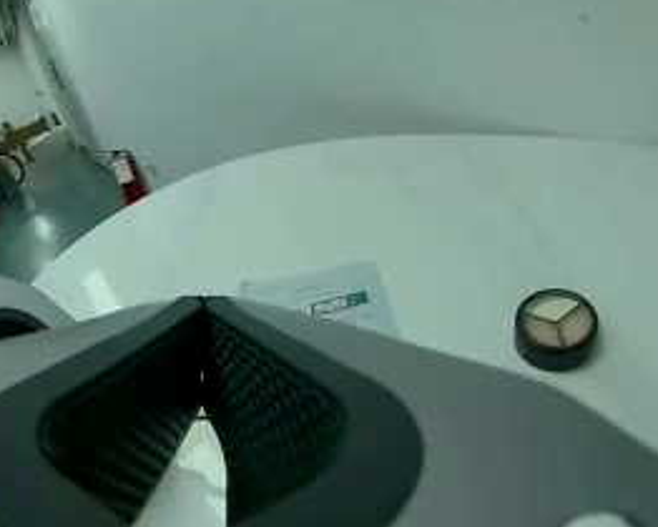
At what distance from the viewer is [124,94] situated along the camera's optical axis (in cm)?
135.9

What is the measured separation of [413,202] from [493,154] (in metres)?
0.113

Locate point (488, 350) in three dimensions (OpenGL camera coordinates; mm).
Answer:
(97, -55, -250)

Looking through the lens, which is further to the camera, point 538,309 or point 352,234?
point 352,234

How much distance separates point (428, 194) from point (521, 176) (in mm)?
92

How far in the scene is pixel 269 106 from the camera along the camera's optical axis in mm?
707

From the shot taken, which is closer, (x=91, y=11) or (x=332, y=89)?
(x=332, y=89)

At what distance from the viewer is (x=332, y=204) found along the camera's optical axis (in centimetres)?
41.1

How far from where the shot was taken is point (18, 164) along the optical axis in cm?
290.7

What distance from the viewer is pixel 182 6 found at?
687mm

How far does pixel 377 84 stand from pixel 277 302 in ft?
1.147

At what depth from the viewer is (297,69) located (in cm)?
58.6

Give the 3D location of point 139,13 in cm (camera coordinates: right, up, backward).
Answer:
(-53.6, 71.4, -84.6)

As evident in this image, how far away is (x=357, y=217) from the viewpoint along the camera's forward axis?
385 mm

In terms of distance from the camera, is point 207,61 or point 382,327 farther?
point 207,61

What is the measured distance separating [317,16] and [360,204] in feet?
1.007

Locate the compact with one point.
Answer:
(556, 327)

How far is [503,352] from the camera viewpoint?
0.246m
